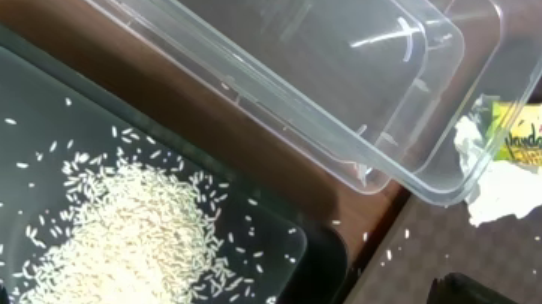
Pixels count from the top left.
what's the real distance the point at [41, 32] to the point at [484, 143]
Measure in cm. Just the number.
25.9
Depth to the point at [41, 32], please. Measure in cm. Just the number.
27.3
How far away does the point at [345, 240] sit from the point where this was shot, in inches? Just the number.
14.0
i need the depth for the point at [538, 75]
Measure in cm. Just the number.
27.3
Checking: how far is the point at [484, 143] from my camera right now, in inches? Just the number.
10.9
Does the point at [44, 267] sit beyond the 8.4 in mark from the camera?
yes
